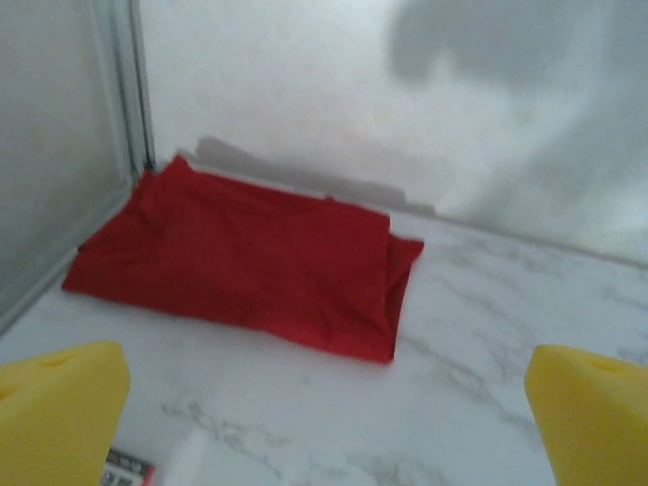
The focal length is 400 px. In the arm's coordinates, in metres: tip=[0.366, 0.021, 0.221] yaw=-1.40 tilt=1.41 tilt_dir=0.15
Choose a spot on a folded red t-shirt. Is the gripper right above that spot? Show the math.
Folded red t-shirt: pixel (253, 258)
Going straight down, the gripper lands: below the image
Offset right in the image ≈ -0.042 m
Offset up in the image ≈ 0.232 m
Image right, in the arm's axes = (cos(yaw), sin(yaw)) = (cos(-1.40), sin(-1.40)) = (0.170, -0.985)
Image up, in the arm's axes = (-sin(yaw), cos(yaw)) = (0.985, 0.170)
Move = offset right * image right + offset up * image up = -0.042 * (0.170, -0.985) + 0.232 * (0.985, 0.170) = (0.221, 0.081) m
New position = tip + move = (0.366, 0.021) + (0.221, 0.081) = (0.587, 0.102) m
Distance to move = sqrt(0.221^2 + 0.081^2) = 0.235 m
Lined up (within 0.02 m)? 0.235 >= 0.02, so no
